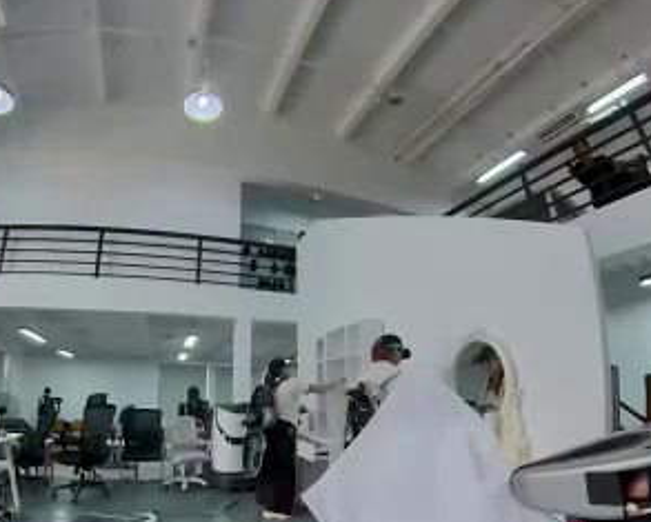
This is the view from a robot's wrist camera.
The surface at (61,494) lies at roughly 95.5 inches from the camera.
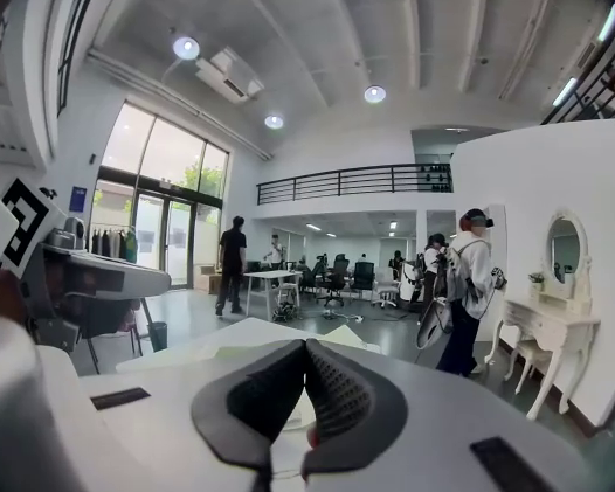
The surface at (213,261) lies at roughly 220.0 inches from the camera.
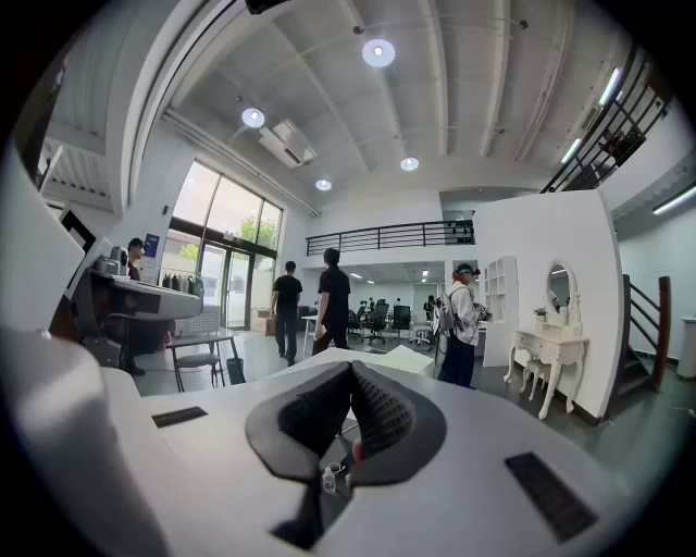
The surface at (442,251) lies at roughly 194.0 inches from the camera.
